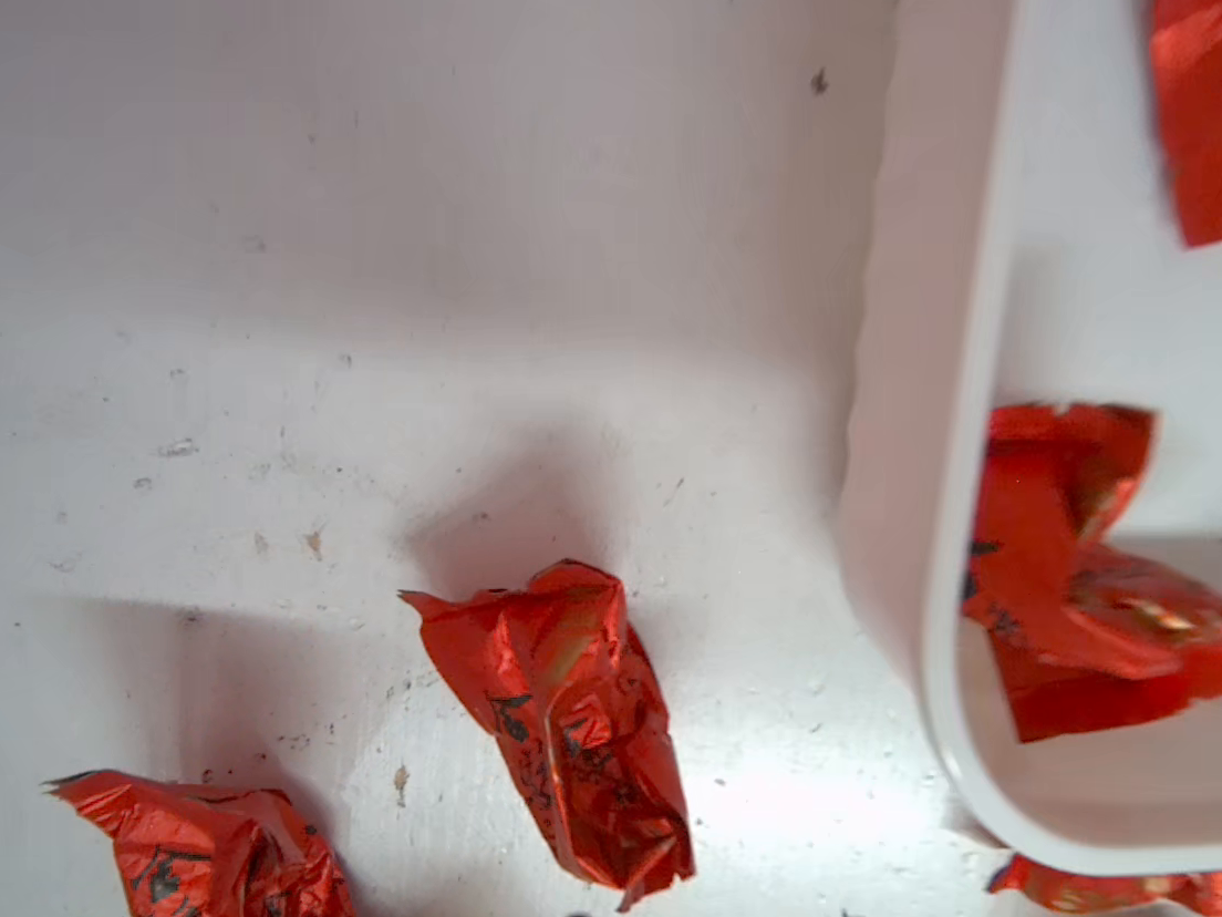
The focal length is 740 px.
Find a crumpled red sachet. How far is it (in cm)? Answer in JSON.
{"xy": [563, 729], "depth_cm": 16.2}
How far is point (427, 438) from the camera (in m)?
0.177
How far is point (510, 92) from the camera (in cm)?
16.4
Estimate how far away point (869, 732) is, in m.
0.207
